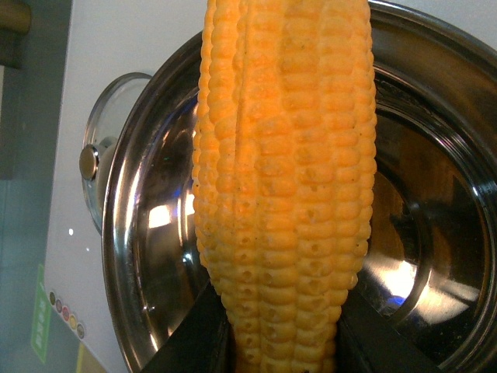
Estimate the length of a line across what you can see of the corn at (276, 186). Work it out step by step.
Actual size ~ 4.1 cm
Opposite edges: (194, 186), (372, 186)
Apparent size = 372 - 194 = 178 px
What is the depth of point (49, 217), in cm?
58.2
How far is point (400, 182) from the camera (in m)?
0.180
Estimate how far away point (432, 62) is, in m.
0.106
